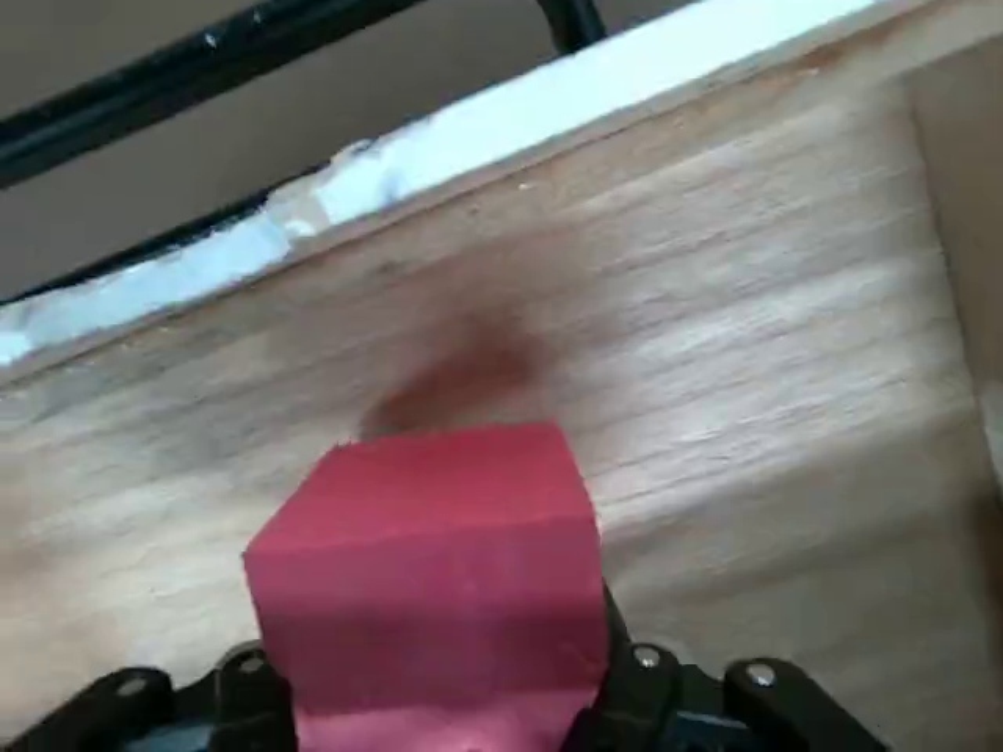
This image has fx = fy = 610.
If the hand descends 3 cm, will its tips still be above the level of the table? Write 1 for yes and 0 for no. 0
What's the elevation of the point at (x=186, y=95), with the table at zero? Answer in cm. 3.2 cm
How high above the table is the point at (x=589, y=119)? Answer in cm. 7.1 cm
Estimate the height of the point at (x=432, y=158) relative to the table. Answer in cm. 7.1 cm
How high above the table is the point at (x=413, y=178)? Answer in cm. 7.1 cm
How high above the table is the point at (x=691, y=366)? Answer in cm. 0.0 cm
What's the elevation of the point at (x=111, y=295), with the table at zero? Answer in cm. 6.0 cm
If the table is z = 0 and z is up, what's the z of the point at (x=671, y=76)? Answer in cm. 7.1 cm
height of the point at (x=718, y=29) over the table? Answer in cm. 7.1 cm
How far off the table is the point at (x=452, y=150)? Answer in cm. 7.1 cm
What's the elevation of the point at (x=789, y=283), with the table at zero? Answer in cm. 0.0 cm
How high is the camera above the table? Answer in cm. 15.4 cm
